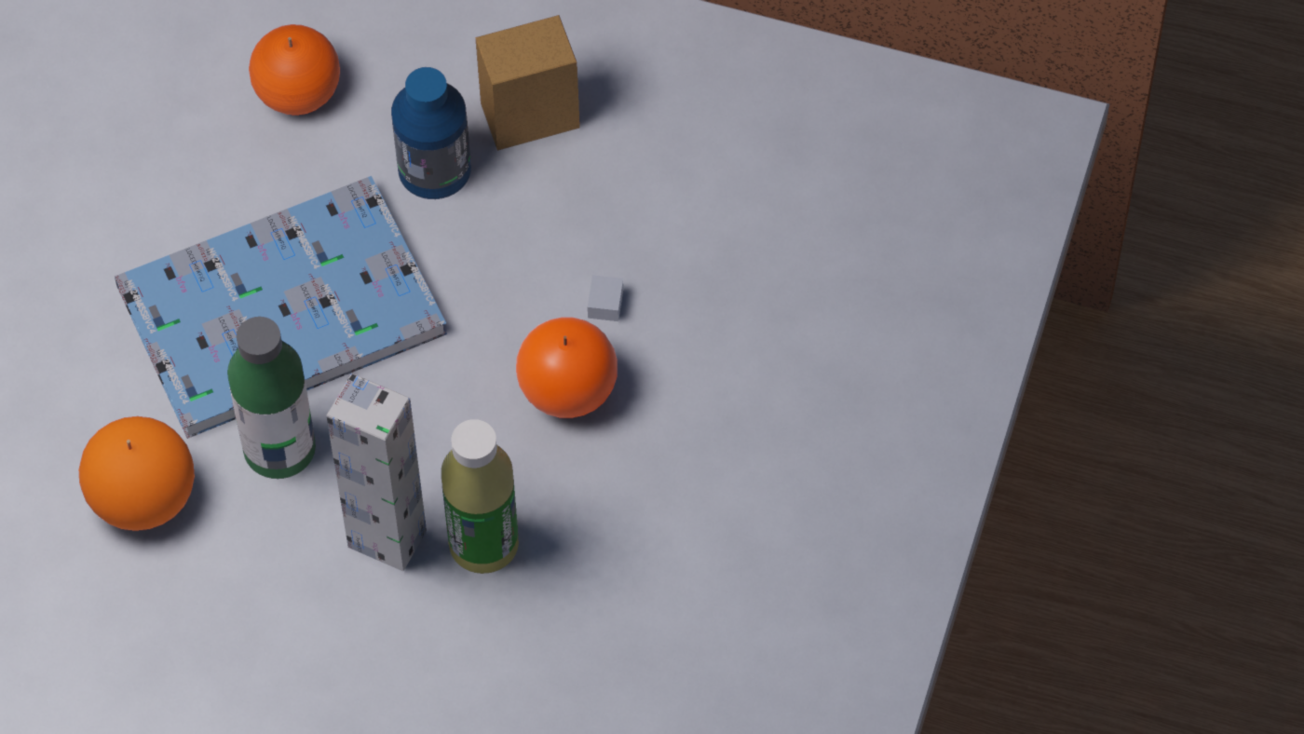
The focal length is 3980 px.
In this photo, of the surface at (1199, 530) and the block at pixel (605, 298), the one closer to the camera is the block at pixel (605, 298).
The camera is separated from the bottle at pixel (430, 135) by 9.4 feet.
The range from the camera to the box at pixel (528, 82) is 9.5 feet.
From the lens, the book at pixel (290, 278) is about 9.5 feet away.
